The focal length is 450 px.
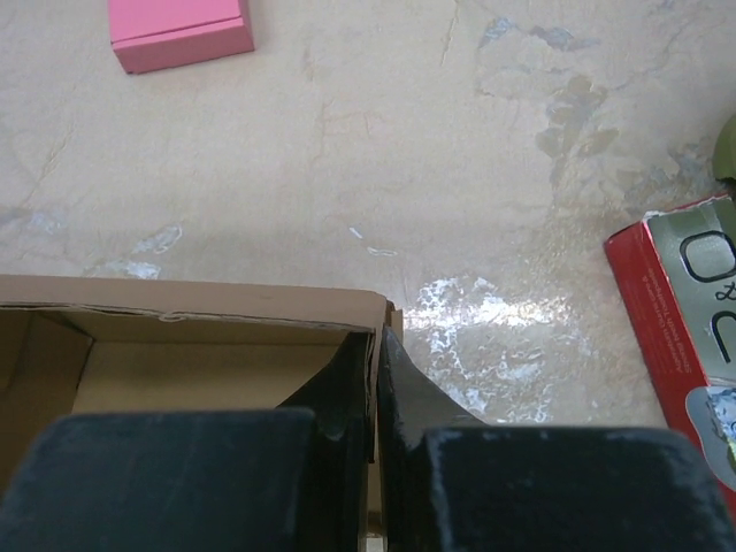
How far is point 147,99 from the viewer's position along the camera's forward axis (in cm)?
28.8

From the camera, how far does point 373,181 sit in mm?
270

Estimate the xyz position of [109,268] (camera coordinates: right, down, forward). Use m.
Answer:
(-0.160, -0.009, 0.268)

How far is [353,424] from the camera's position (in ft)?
0.241

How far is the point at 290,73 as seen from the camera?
0.939 feet

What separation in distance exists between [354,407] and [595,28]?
12.02 inches

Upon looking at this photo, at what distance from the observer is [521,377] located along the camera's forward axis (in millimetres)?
245

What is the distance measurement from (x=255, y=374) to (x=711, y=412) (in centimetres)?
22.2

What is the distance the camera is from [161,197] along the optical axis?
275 mm

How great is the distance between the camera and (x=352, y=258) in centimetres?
26.2

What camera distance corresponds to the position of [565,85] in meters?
0.276

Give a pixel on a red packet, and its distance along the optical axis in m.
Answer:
(677, 311), 0.208 m

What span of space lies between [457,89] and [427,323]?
146 mm

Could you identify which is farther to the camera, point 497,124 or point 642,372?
point 497,124

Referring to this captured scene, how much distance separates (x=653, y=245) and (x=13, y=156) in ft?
1.233

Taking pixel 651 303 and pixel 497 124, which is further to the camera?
pixel 497 124

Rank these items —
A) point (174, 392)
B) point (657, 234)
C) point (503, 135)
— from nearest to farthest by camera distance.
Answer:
point (657, 234), point (174, 392), point (503, 135)

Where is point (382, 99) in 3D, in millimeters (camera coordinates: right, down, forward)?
(3, -114, 280)
